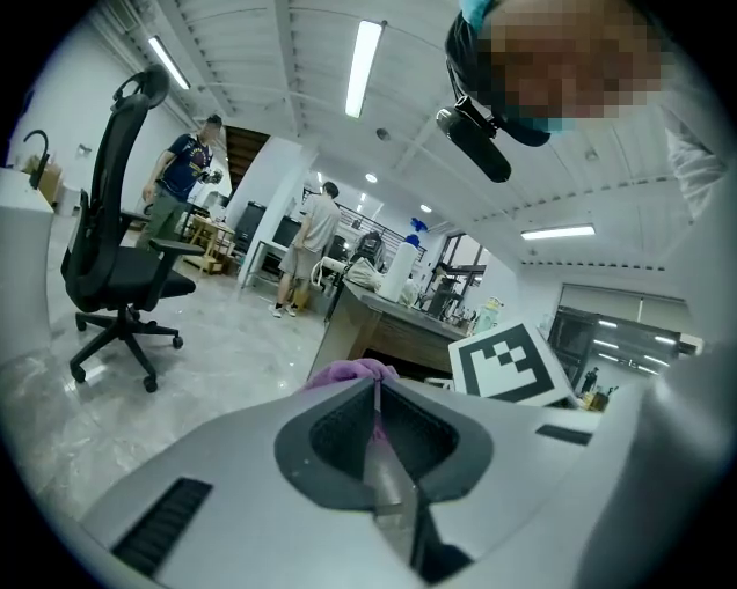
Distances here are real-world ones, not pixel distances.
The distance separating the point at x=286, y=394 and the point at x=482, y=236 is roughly 4212 millimetres.
